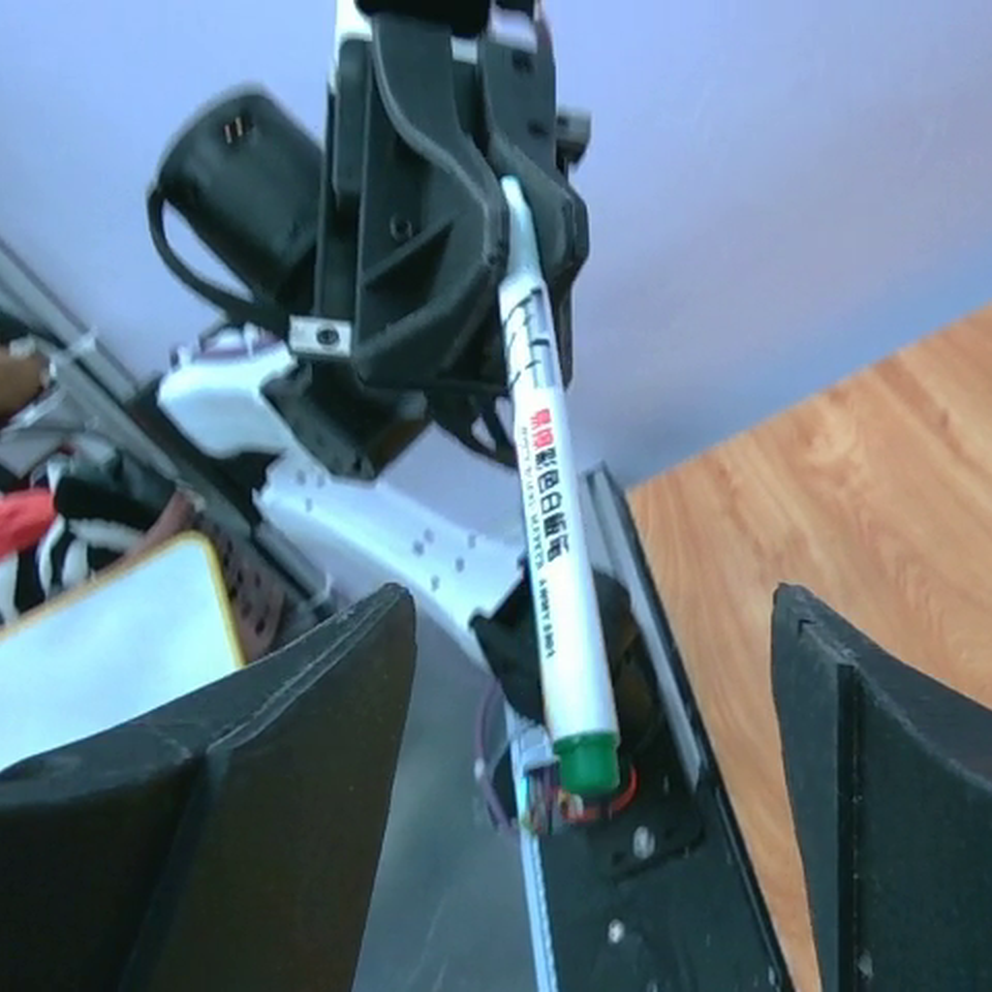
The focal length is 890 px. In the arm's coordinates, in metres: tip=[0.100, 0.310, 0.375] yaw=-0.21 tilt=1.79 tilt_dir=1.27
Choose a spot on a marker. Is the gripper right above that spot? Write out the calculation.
Marker: at (561, 573)
Where the gripper would land: (593, 607)
Offset right in the picture: about -0.001 m
Offset up in the picture: about 0.001 m
Picture right, in the arm's axes = (cos(yaw), sin(yaw)) = (cos(-0.21), sin(-0.21)) = (0.978, -0.208)
Picture up, in the arm's axes = (-sin(yaw), cos(yaw)) = (0.208, 0.978)
Move = offset right * picture right + offset up * picture up = -0.001 * (0.978, -0.208) + 0.001 * (0.208, 0.978) = (-0.001, 0.001) m
Goal = tip + move = (0.100, 0.310) + (-0.001, 0.001) = (0.099, 0.311) m
Distance to move = sqrt((-0.001)^2 + 0.001^2) = 0.001 m
Lined up (within 0.02 m)? 0.001 < 0.02, so yes
